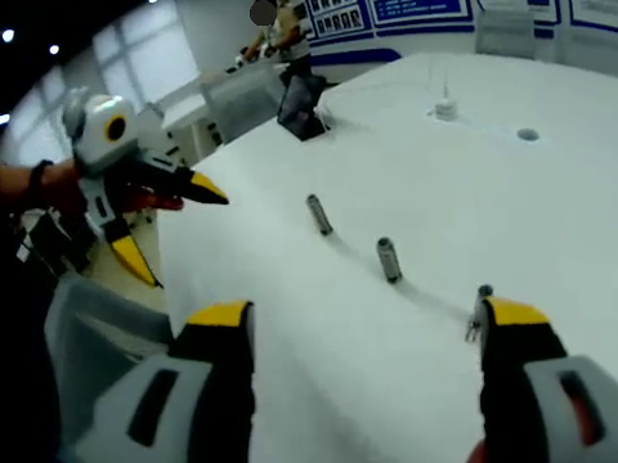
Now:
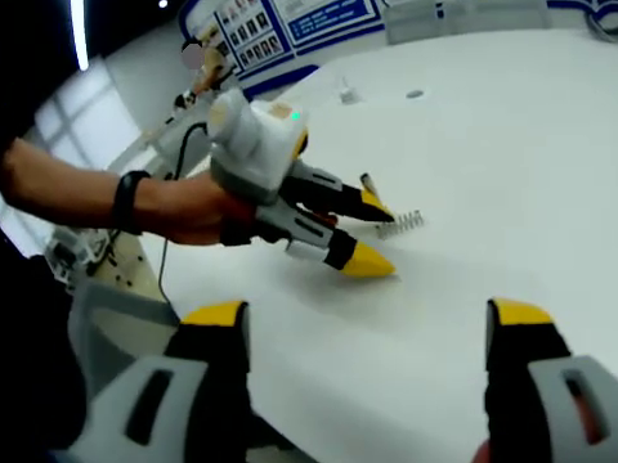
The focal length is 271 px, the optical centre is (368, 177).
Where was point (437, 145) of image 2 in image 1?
[559, 232]
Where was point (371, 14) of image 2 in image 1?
[463, 13]
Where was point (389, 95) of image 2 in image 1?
[495, 124]
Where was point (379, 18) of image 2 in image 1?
[470, 19]
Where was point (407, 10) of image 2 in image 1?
[502, 19]
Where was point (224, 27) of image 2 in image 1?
out of view
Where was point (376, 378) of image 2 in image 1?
out of view
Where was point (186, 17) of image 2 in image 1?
out of view
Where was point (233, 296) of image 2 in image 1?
hidden
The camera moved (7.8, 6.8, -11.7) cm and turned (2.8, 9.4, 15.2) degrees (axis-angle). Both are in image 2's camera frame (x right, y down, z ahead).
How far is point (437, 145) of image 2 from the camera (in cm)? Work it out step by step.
In image 1: (559, 232)
Lens distortion: too large to triangulate
Estimated depth: about 38.7 cm
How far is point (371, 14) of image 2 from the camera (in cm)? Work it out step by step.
In image 1: (463, 13)
Lens distortion: too large to triangulate
Estimated depth: about 213.3 cm
